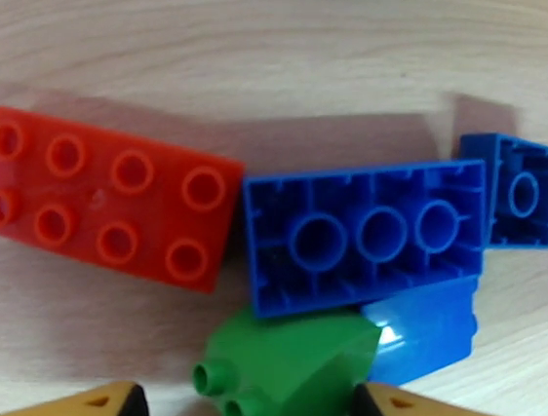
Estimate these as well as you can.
Point (476, 41) and the curved green lego at (281, 374): which of them is farther from the lens?
point (476, 41)
Tell me how far into the scene the red eight-stud brick at (105, 199) sits, measured from the camera. Measure in centimetres. Number only.
8.6
distance from camera to the overturned blue brick at (365, 238)? Measure in centimetres. Number only.
9.8
Kindly provide the distance between the red eight-stud brick at (105, 199) and the curved green lego at (281, 374). Measure in centimetres. Number only.
5.5
